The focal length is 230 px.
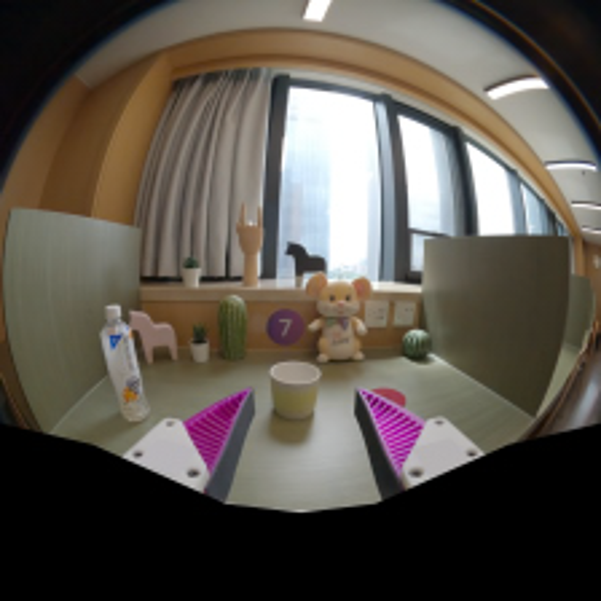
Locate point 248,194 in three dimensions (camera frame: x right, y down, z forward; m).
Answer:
(-0.241, -0.477, 0.972)

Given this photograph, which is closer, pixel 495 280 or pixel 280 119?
pixel 495 280

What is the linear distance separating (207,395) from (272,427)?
6.93 inches

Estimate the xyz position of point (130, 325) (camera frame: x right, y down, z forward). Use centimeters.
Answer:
(-47.3, 7.3, 51.7)

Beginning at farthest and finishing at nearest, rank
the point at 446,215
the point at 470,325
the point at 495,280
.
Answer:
1. the point at 446,215
2. the point at 470,325
3. the point at 495,280

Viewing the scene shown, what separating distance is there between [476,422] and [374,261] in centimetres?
121.2

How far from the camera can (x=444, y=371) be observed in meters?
0.575

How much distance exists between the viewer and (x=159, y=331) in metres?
0.576

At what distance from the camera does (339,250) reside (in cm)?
136.0

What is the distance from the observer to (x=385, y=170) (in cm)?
128.8

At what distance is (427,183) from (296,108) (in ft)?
3.384

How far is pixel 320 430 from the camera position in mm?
370

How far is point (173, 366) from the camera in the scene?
0.576 meters

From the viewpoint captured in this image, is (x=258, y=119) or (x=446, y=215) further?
(x=446, y=215)

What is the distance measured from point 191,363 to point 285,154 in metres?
1.212

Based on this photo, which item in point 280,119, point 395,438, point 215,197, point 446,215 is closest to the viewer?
point 395,438

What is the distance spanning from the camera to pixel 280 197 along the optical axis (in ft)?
3.787

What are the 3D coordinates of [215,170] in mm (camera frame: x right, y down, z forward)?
(-385, -584, 894)

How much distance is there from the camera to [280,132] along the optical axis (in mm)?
1081

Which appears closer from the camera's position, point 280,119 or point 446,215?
point 280,119

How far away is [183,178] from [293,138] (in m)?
0.721

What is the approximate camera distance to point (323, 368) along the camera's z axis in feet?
2.062

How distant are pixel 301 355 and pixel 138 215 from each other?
1.013 m
